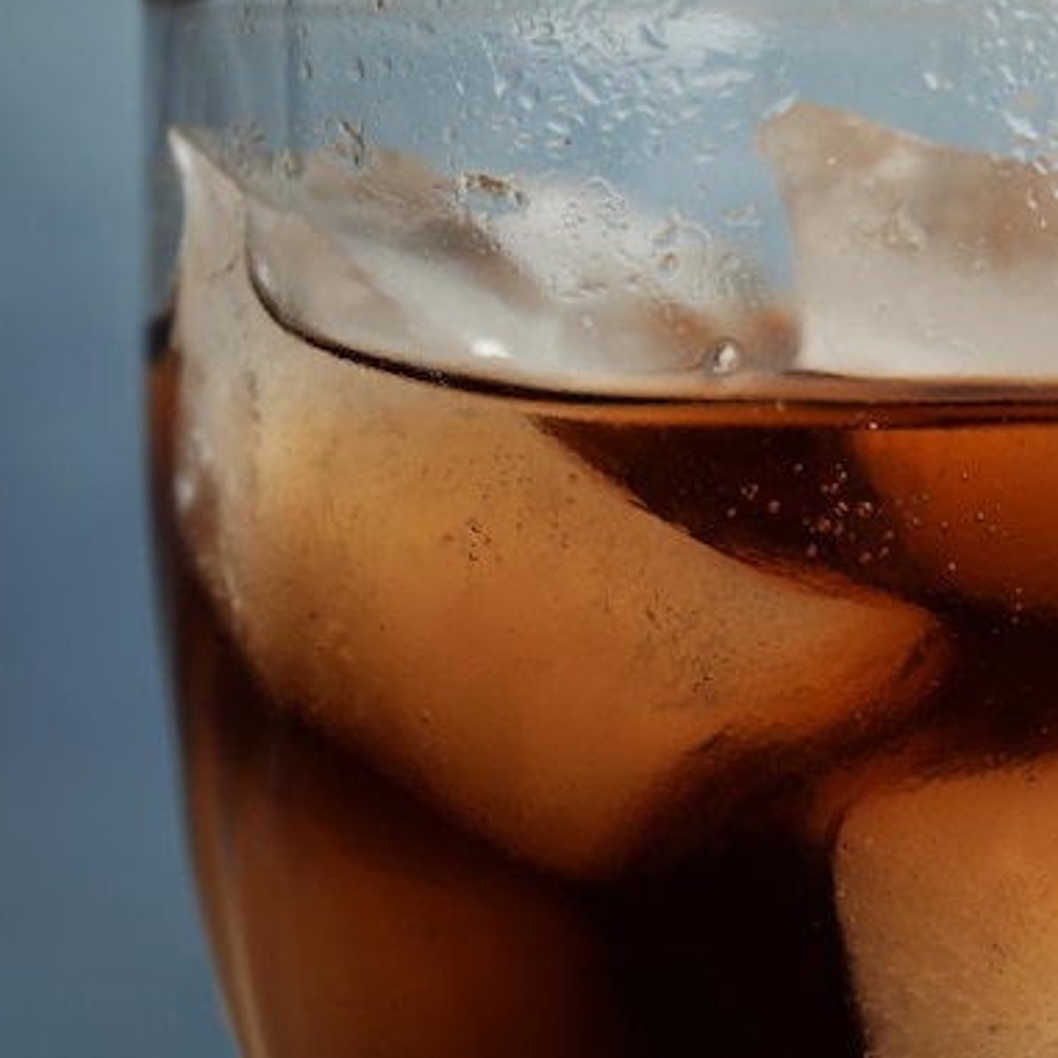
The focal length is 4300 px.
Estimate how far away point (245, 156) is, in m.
0.23
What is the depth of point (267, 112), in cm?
23.2
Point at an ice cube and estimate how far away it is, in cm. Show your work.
Pixel: (484, 587)
Endpoints: (179, 404), (845, 731)
Apparent size = √((845 − 179)² + (731 − 404)²) = 742 px
Physical size ≈ 3.8 cm
Distance = focal length × physical size ÷ apparent size = 4300 × 3.8 ÷ 742 = 22.0 cm
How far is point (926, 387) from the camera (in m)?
0.21
